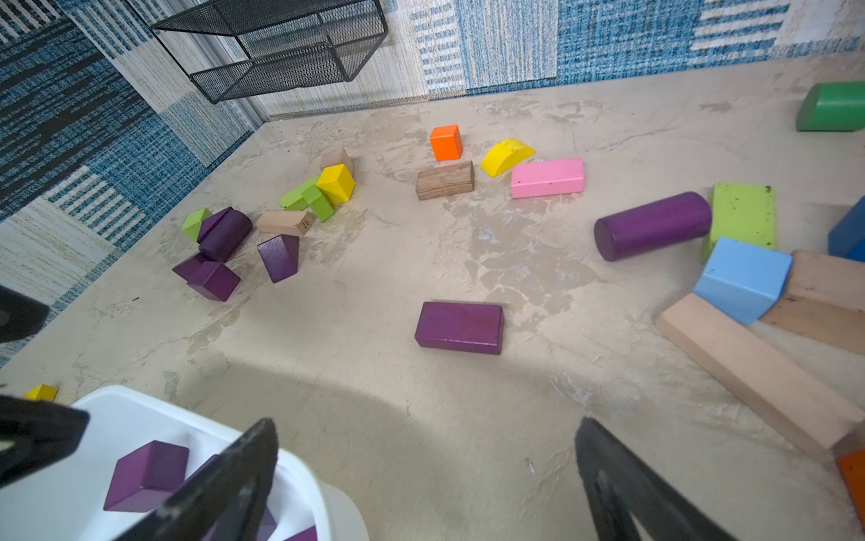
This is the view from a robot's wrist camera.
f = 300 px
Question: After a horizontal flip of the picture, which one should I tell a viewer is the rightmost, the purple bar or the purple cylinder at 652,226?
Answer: the purple bar

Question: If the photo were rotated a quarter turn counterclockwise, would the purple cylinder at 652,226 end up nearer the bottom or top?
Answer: top

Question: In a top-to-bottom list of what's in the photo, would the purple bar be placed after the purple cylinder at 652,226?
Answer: yes

